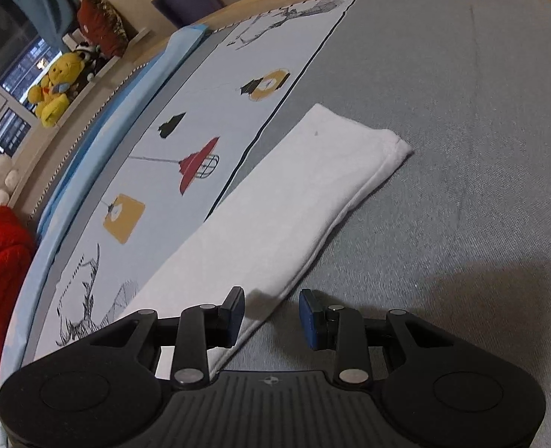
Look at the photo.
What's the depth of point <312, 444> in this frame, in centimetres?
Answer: 3.7 centimetres.
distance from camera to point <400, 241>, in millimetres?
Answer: Its depth is about 160 millimetres.
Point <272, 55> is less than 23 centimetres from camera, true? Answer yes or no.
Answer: no
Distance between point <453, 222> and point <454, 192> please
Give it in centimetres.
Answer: That's roughly 2.3 centimetres.
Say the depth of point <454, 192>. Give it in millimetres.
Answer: I'd estimate 155 millimetres.
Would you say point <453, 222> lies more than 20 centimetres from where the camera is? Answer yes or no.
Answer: no
